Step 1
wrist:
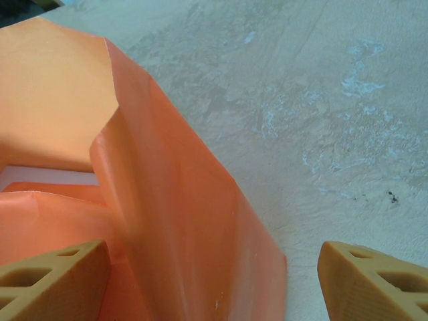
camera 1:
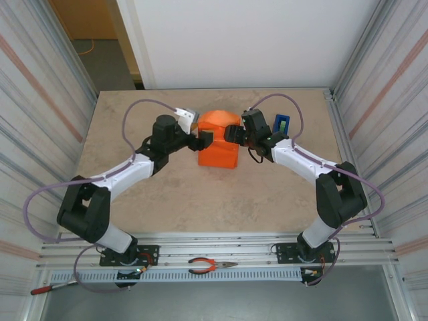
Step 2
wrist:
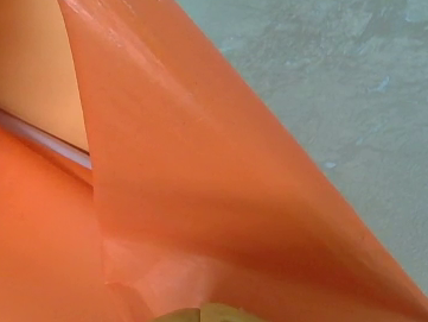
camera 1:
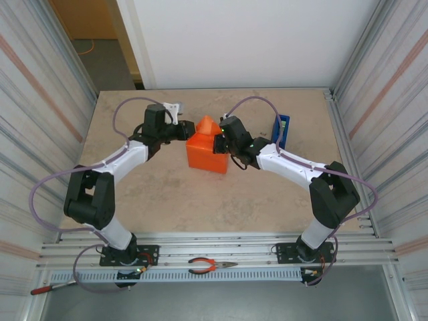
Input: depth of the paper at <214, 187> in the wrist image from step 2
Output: 3.2 in.
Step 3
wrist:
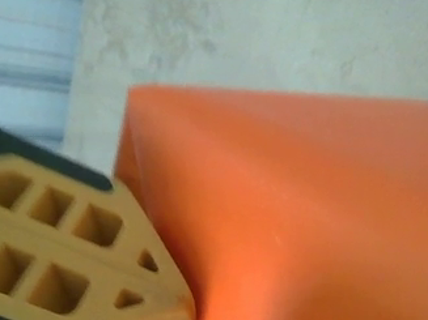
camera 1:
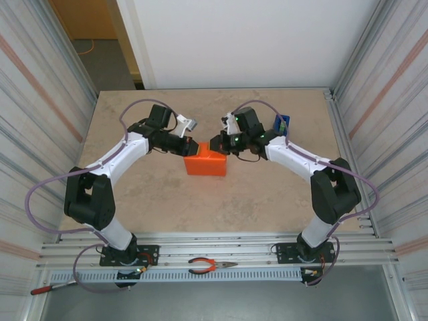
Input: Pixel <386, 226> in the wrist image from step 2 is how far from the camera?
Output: 9.1 in.
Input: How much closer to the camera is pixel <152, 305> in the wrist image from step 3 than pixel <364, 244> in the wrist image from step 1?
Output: 3.2 in.
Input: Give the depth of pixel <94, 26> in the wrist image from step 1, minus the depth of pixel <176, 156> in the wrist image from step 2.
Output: 12.9 in.
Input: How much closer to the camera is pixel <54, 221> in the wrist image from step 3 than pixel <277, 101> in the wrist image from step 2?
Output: 5.8 in.
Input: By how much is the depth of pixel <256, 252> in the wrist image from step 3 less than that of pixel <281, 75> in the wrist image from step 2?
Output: 6.8 in.
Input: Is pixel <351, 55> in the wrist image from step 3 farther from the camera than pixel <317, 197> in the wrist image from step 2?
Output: Yes.
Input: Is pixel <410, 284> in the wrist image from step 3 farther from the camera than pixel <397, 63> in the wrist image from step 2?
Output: No.
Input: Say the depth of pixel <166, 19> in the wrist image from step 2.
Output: 3.0 in.
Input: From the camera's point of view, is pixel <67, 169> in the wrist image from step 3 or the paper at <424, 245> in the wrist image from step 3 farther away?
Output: Pixel <67, 169> in the wrist image from step 3.
